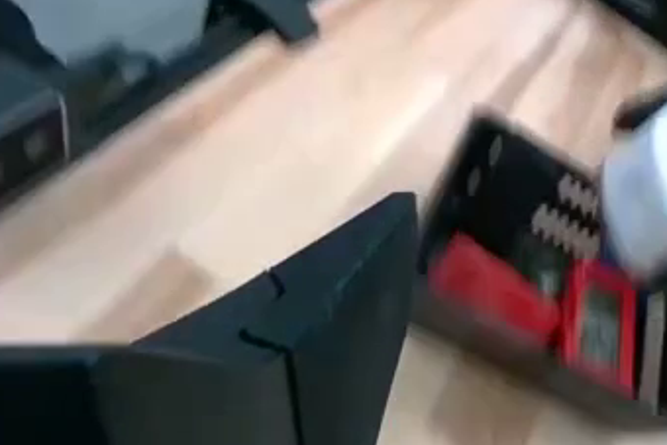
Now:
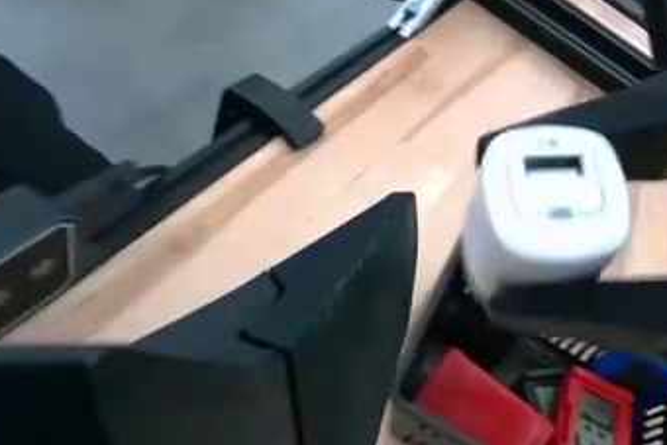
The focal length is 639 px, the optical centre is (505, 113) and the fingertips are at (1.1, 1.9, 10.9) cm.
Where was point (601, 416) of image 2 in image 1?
[606, 304]
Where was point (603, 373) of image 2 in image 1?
[608, 266]
